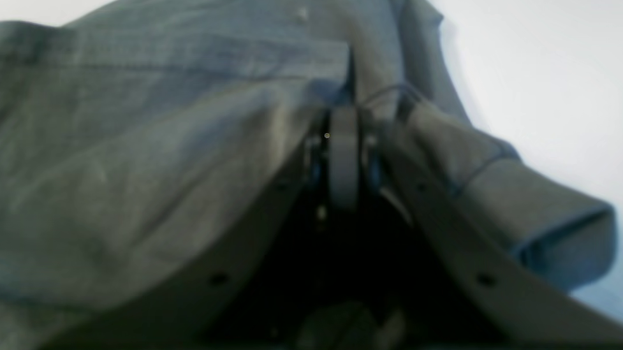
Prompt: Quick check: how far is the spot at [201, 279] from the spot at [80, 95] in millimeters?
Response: roughly 155 mm

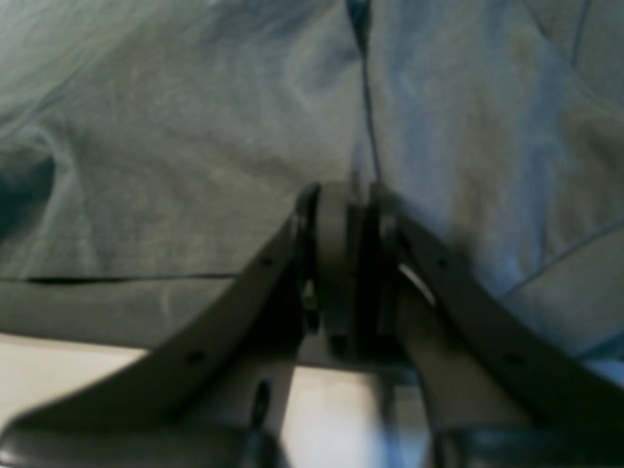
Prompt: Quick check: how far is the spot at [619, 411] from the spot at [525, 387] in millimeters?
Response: roughly 12 mm

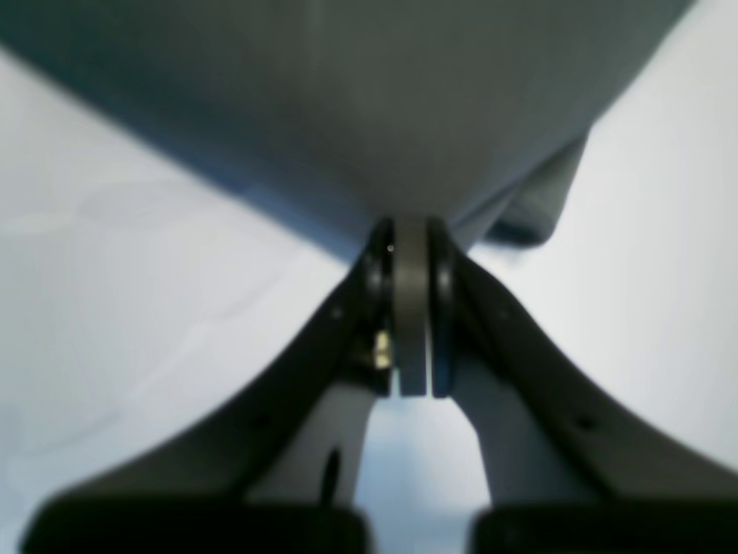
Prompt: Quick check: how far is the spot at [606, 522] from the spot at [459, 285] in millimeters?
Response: roughly 57 mm

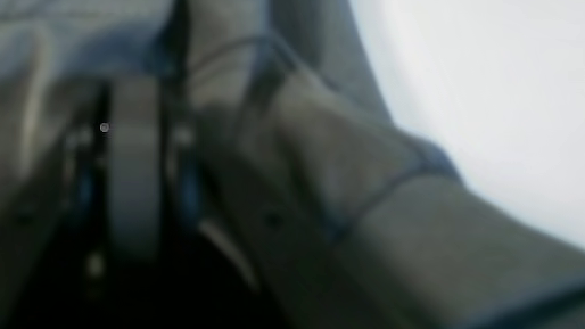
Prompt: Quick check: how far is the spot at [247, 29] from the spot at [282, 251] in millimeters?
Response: roughly 77 mm

